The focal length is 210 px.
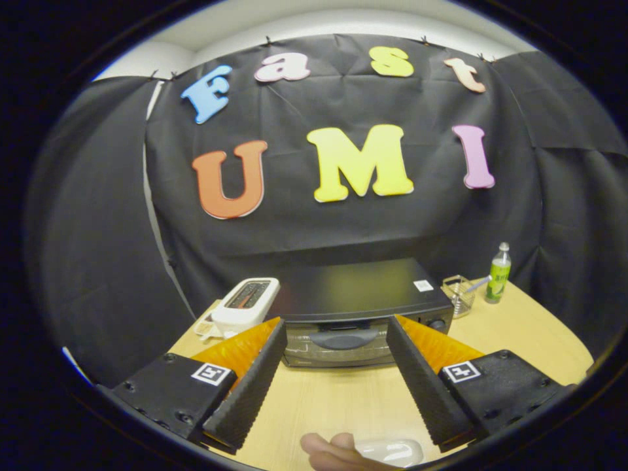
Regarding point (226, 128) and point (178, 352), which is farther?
point (226, 128)

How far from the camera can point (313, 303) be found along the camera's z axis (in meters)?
0.345

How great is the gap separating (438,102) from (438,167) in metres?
0.329

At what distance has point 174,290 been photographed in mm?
745

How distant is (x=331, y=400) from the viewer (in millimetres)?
259

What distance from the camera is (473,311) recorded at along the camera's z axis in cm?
40.1

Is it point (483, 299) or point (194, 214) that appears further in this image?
point (194, 214)

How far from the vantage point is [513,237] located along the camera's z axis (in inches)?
23.27

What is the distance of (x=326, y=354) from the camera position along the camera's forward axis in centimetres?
31.0

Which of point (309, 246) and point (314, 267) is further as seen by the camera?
point (309, 246)

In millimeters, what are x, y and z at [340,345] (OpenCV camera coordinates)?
(34, 183, 271)

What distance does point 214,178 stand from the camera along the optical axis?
0.692 metres

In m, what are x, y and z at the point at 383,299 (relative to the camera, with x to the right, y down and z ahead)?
(0.112, 0.120, 0.322)

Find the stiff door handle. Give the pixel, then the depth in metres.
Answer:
[346,339], 0.275 metres

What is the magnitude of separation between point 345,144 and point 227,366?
72.4 cm

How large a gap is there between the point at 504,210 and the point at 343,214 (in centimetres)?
64.4

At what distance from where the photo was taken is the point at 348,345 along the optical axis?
269 millimetres

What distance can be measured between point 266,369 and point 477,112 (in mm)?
1034
